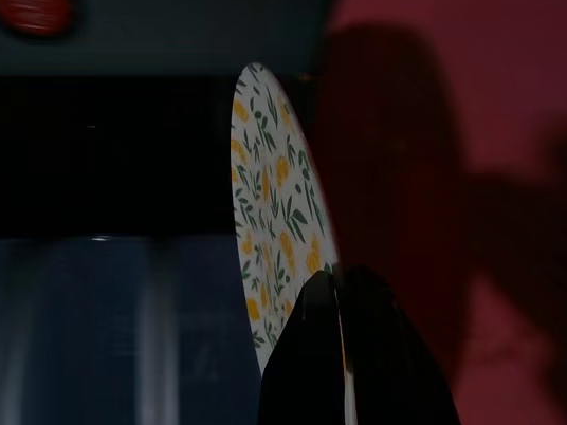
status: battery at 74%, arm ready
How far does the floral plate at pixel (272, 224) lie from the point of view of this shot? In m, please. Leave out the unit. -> 0.175
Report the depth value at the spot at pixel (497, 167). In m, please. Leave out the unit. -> 0.115
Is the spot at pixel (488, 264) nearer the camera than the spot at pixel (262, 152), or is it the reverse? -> spot at pixel (488, 264)
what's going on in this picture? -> a dark gripper is holding a white plate with yellow fruit and green leaves on it, tilted nearly edge-on, in a dim scene with a red surface on the right.
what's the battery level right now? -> the battery is at 74%.
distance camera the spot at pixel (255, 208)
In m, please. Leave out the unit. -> 0.195
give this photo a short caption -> patterned plate in a gripper
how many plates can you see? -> there's one plate.
